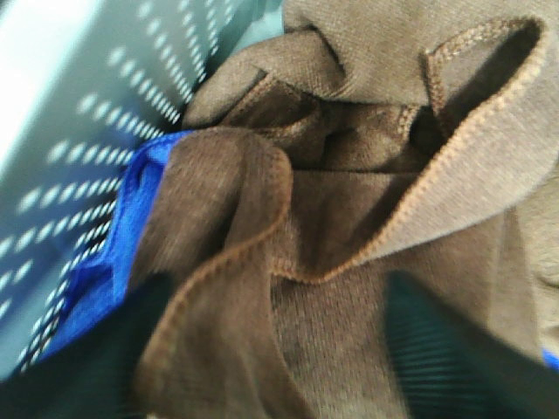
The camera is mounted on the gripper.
1. How far would my fingertips travel in a straight line to get to the blue cloth seen at 96,291?
A) 10.6 centimetres
B) 3.7 centimetres
C) 6.2 centimetres
D) 2.2 centimetres
C) 6.2 centimetres
